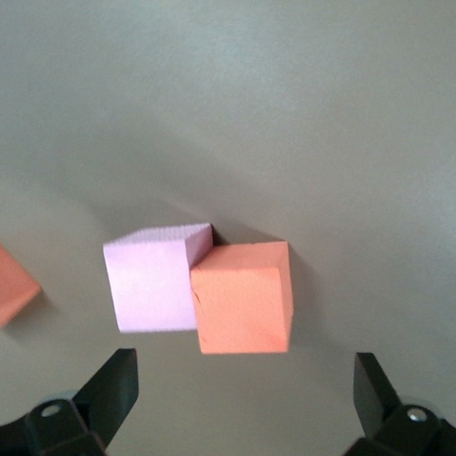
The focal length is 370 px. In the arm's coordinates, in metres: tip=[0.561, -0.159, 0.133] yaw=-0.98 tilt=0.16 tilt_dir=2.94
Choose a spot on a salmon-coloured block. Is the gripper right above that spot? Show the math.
Salmon-coloured block: at (242, 284)
Where the gripper would land: (267, 303)
Gap right in the picture: about -0.015 m
Gap up in the picture: about 0.013 m
Picture right, in the arm's axes = (cos(yaw), sin(yaw)) = (cos(-0.98), sin(-0.98)) = (0.557, -0.830)
Picture up, in the arm's axes = (-sin(yaw), cos(yaw)) = (0.830, 0.557)
Move = gap right * picture right + gap up * picture up = -0.015 * (0.557, -0.830) + 0.013 * (0.830, 0.557) = (0.002, 0.020) m
New position = tip + move = (0.561, -0.159) + (0.002, 0.020) = (0.563, -0.139) m
Distance to move = sqrt(0.002^2 + 0.020^2) = 0.02010 m
Lined up (within 0.02 m)? 0.02010 >= 0.02, so no
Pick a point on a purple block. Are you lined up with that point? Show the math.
Purple block: at (148, 261)
Where the gripper would land: (267, 303)
Gap right in the picture: about -0.080 m
Gap up in the picture: about 0.027 m
Picture right, in the arm's axes = (cos(yaw), sin(yaw)) = (cos(-0.98), sin(-0.98)) = (0.557, -0.830)
Picture up, in the arm's axes = (-sin(yaw), cos(yaw)) = (0.830, 0.557)
Move = gap right * picture right + gap up * picture up = -0.080 * (0.557, -0.830) + 0.027 * (0.830, 0.557) = (-0.022, 0.081) m
New position = tip + move = (0.561, -0.159) + (-0.022, 0.081) = (0.539, -0.078) m
Distance to move = sqrt((-0.022)^2 + 0.081^2) = 0.084 m
Lined up (within 0.02 m)? 0.084 >= 0.02, so no
